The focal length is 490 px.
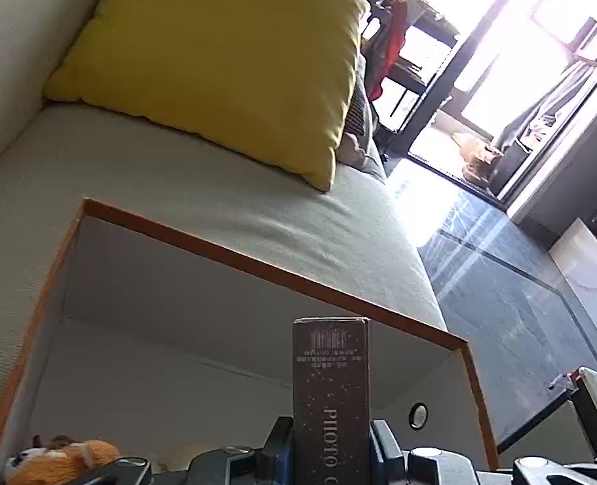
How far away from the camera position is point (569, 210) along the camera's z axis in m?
2.497

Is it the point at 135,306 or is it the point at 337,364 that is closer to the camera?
the point at 337,364

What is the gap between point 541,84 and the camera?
9.487 ft

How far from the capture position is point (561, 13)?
2.648 m

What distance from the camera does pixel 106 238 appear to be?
0.856 feet

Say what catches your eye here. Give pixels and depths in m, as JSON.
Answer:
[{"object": "photo card box", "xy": [331, 434], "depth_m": 0.116}]

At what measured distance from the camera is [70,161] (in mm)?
472

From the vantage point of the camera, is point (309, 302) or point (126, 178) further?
point (126, 178)

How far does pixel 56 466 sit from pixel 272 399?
0.194m

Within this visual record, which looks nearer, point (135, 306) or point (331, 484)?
point (331, 484)

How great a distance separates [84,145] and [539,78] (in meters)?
3.146

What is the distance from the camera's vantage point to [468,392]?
0.325m

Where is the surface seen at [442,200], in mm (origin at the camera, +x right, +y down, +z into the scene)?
(681, -211, 2287)

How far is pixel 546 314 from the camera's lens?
189.1 cm

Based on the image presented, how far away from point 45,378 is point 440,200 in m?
2.194

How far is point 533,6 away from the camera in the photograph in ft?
8.639

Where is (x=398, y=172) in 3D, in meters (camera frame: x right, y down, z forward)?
(0.463, -0.335, 2.273)

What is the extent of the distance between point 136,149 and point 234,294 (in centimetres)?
31.6
